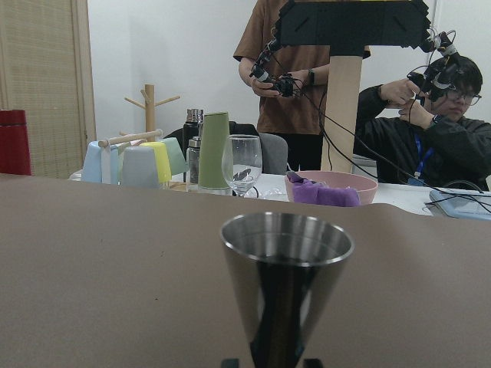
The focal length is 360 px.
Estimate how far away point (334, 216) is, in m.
0.51
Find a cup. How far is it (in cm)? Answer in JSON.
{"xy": [294, 272], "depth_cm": 10.9}
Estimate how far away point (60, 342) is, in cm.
23.6
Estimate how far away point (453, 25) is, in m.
2.14
